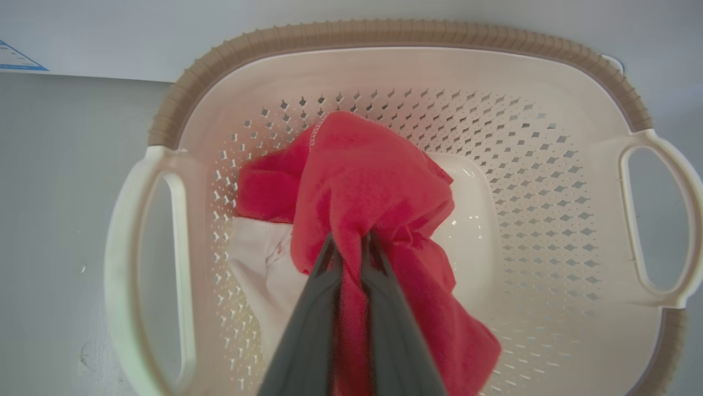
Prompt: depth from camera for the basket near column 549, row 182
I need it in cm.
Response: 19.1

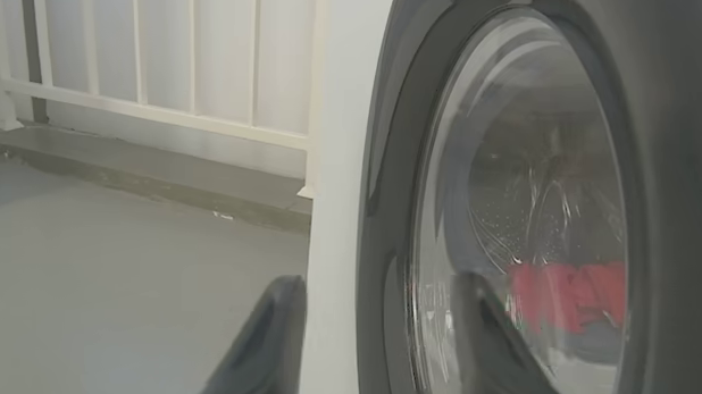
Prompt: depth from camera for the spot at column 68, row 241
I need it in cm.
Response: 134.2

